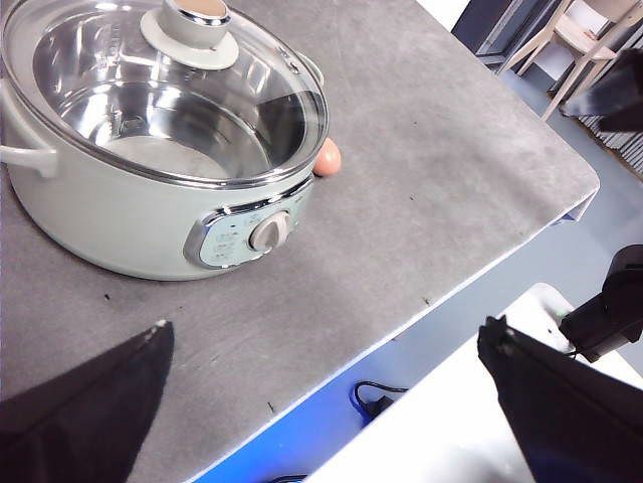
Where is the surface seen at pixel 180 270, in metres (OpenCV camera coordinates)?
(-0.118, 0.022, 0.362)

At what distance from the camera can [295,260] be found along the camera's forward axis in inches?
18.47

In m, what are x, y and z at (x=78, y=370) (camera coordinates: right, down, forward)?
(-0.044, 0.022, 0.080)

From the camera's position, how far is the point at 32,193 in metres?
0.33

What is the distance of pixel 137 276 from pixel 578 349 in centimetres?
48.7

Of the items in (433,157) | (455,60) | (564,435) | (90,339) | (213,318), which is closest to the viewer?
(564,435)

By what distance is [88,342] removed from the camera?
340mm

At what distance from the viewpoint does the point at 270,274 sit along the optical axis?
0.45 meters

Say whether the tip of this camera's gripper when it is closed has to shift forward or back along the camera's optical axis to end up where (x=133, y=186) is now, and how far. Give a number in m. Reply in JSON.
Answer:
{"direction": "forward", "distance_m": 0.156}

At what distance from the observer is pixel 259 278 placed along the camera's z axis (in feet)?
1.44

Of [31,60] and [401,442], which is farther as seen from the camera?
[401,442]

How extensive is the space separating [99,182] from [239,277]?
0.17 metres

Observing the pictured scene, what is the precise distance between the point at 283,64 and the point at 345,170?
7.59 inches

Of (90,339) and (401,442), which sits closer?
(90,339)

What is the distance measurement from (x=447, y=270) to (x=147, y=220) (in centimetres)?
36.7

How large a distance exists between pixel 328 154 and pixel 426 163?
198mm

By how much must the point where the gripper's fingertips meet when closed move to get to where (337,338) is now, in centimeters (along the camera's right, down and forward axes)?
(0.8, 6.5, 30.1)

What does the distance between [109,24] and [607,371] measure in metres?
0.63

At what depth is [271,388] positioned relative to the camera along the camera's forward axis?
0.38 meters

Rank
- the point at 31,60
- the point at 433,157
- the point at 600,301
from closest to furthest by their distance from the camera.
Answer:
the point at 31,60
the point at 600,301
the point at 433,157

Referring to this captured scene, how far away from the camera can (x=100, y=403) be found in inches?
3.04

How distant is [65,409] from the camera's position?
0.07 meters

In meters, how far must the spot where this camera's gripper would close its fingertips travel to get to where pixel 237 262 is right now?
0.25

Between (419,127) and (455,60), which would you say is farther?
(455,60)

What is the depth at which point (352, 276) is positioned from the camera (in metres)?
0.49

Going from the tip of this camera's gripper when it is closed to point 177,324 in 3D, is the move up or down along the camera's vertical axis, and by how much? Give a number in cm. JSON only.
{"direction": "down", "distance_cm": 4.1}

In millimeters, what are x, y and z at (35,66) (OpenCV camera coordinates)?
(-201, -120, 314)
